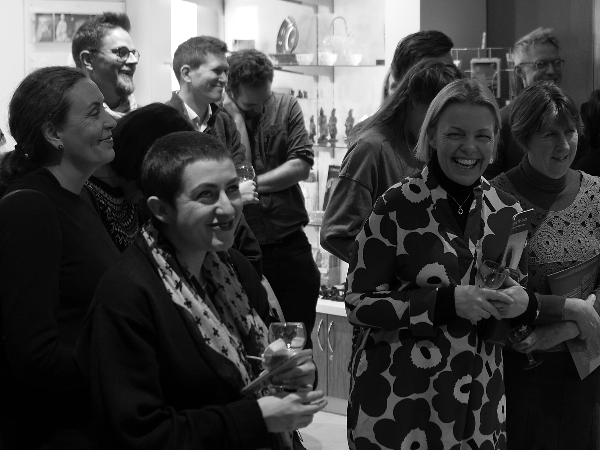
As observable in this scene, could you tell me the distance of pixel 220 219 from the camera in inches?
94.9

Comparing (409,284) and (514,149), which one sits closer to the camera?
(409,284)

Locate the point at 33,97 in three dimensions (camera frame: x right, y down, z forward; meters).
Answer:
(-0.63, -0.30, 3.00)

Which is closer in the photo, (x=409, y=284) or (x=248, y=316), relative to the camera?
(x=248, y=316)

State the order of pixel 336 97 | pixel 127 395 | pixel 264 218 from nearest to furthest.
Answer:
pixel 127 395, pixel 264 218, pixel 336 97

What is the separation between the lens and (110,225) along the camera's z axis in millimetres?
3033

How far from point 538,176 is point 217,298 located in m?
1.40

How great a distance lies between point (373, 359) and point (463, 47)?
4386 millimetres

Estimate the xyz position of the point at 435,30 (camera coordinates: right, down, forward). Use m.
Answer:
(0.62, -0.90, 5.63)

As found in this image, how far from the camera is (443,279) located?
3001 mm

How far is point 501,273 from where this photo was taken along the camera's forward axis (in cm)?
297

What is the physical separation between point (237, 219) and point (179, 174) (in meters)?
0.15

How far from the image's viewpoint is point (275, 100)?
5488mm

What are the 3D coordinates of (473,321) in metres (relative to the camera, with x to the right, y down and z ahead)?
(0.41, 0.23, 2.94)

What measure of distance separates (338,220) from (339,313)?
8.28ft

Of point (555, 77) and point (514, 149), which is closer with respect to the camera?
point (514, 149)

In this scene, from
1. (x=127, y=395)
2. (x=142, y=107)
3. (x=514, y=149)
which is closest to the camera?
(x=127, y=395)

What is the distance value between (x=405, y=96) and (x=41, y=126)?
3.98 feet

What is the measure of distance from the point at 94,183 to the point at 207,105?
2116mm

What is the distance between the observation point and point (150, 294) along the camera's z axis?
2295 millimetres

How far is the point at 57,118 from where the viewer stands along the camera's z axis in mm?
2962

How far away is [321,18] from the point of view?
809 centimetres

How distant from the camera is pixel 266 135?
17.8 ft
